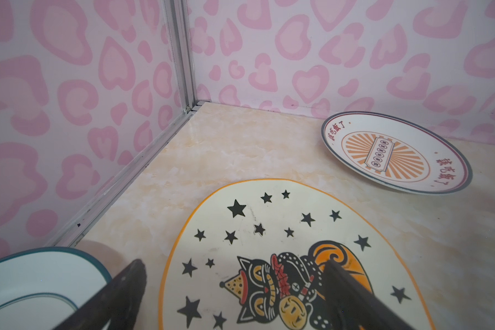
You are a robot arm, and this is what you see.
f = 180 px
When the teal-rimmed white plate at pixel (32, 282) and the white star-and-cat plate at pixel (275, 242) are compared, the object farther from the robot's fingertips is the teal-rimmed white plate.
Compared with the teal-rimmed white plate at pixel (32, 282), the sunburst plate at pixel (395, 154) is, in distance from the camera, farther.
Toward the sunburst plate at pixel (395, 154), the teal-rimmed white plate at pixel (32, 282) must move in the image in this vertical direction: up.
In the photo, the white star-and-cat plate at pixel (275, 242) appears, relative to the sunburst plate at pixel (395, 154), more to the left.
